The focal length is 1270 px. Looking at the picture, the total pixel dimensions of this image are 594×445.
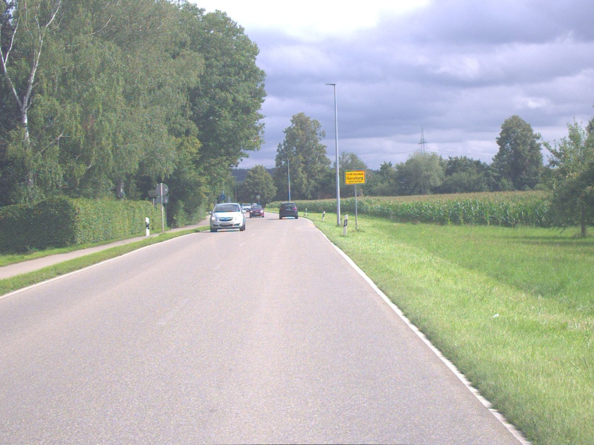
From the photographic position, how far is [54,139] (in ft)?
210

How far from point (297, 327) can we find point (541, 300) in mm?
6292

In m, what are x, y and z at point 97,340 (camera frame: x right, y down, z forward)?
(-2.17, 1.28, 13.89)

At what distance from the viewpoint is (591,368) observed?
1141 cm

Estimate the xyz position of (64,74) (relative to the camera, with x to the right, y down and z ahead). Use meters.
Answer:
(-12.30, -7.77, 67.19)

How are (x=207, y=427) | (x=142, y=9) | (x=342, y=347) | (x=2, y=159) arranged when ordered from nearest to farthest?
(x=207, y=427), (x=342, y=347), (x=2, y=159), (x=142, y=9)

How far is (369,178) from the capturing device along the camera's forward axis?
194 ft

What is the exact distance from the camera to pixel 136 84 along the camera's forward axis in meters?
75.3

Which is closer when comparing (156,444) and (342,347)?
(156,444)

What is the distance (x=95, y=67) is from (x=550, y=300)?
2226 inches

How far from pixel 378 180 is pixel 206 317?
42.8 meters

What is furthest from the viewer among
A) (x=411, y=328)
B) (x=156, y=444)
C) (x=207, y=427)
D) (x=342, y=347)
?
(x=411, y=328)

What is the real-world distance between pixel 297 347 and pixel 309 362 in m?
1.03

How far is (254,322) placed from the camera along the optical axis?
15.5m

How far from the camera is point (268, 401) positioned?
9.53 m

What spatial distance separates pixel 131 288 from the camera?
21.8 metres

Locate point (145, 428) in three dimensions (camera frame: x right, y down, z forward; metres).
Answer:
(-1.02, 1.38, 8.59)

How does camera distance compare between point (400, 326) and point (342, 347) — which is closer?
point (342, 347)

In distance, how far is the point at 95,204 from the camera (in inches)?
2558

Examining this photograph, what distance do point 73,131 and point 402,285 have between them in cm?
4969

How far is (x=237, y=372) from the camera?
11.2m

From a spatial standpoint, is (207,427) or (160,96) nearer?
(207,427)

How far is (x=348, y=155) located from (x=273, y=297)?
51992mm
